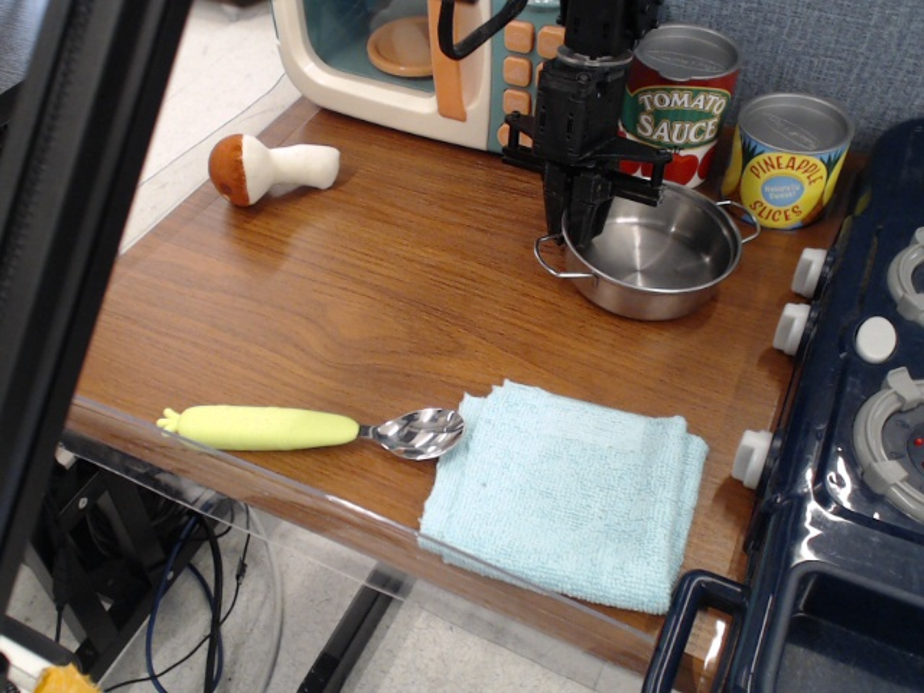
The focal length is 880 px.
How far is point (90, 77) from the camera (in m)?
0.17
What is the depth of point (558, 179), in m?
0.50
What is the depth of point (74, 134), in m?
0.17
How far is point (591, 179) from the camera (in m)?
0.49
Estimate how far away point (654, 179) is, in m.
0.48
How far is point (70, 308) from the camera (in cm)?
18.5
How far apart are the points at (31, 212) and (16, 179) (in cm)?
0.8
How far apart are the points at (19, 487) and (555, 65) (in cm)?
34.8
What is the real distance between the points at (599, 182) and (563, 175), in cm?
2.4
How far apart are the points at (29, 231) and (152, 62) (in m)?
0.04
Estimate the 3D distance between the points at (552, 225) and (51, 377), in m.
0.37
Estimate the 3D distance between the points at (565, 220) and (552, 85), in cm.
9.5
